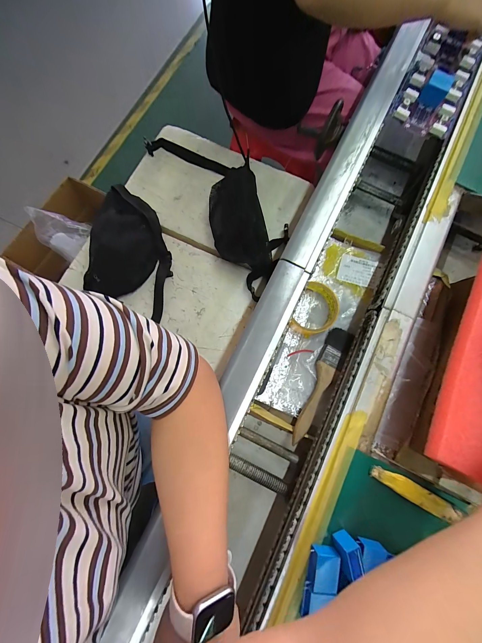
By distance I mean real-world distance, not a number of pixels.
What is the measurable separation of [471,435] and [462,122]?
49.9 centimetres

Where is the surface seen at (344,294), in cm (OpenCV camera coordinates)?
(18.8, -4.9, 45.5)

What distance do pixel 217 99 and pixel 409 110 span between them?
0.47 metres

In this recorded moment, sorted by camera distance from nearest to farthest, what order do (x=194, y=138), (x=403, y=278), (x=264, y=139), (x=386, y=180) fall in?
(x=403, y=278) < (x=386, y=180) < (x=194, y=138) < (x=264, y=139)

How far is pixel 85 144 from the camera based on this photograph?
1.00 meters

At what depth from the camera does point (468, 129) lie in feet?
1.38

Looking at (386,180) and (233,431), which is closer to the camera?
(233,431)

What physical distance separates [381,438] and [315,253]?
1.010 feet

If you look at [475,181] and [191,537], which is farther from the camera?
[475,181]

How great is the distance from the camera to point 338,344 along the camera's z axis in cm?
42.5

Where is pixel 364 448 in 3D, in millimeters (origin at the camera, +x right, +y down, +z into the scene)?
(153, 158, 313)

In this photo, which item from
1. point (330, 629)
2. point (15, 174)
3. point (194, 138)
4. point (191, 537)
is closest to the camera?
point (330, 629)

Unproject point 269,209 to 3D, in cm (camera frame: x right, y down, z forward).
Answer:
(7.6, -29.4, 65.9)

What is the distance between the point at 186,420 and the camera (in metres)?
0.26

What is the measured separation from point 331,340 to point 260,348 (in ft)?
0.52

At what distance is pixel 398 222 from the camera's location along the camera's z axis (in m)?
0.46

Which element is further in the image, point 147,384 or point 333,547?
point 333,547

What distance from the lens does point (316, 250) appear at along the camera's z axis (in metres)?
0.37

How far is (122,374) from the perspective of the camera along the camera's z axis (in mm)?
214

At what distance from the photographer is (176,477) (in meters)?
0.25

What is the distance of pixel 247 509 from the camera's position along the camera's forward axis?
39.6 centimetres

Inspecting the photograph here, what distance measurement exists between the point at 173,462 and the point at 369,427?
0.24 meters

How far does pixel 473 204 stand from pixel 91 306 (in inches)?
22.54
